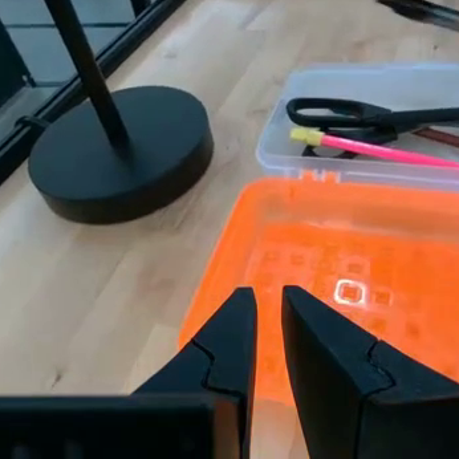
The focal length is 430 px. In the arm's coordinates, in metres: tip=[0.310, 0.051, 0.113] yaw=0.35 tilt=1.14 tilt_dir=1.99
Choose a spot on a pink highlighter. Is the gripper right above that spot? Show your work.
Pink highlighter: pixel (303, 134)
Spot straight below the gripper: below the image
Error right in the image ≈ 0.035 m
Error up in the image ≈ 0.216 m
Image right, in the arm's axes = (cos(yaw), sin(yaw)) = (cos(0.35), sin(0.35)) = (0.939, 0.343)
Image up, in the arm's axes = (-sin(yaw), cos(yaw)) = (-0.343, 0.939)
Move = error right · image right + error up · image up = 0.035 · (0.939, 0.343) + 0.216 · (-0.343, 0.939) = (-0.041, 0.215) m
Target = tip + move = (0.310, 0.051) + (-0.041, 0.215) = (0.269, 0.266) m
Distance to move = √((-0.041)² + 0.215²) = 0.219 m
Lined up (within 0.02 m)? 0.219 ≥ 0.02, so no
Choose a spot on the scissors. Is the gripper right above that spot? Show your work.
Scissors: pixel (358, 121)
Spot straight below the gripper: below the image
Error right in the image ≈ 0.076 m
Error up in the image ≈ 0.218 m
Image right, in the arm's axes = (cos(yaw), sin(yaw)) = (cos(0.35), sin(0.35)) = (0.939, 0.343)
Image up, in the arm's axes = (-sin(yaw), cos(yaw)) = (-0.343, 0.939)
Move = error right · image right + error up · image up = 0.076 · (0.939, 0.343) + 0.218 · (-0.343, 0.939) = (-0.003, 0.231) m
Target = tip + move = (0.310, 0.051) + (-0.003, 0.231) = (0.307, 0.282) m
Distance to move = √((-0.003)² + 0.231²) = 0.231 m
Lined up (within 0.02 m)? 0.231 ≥ 0.02, so no
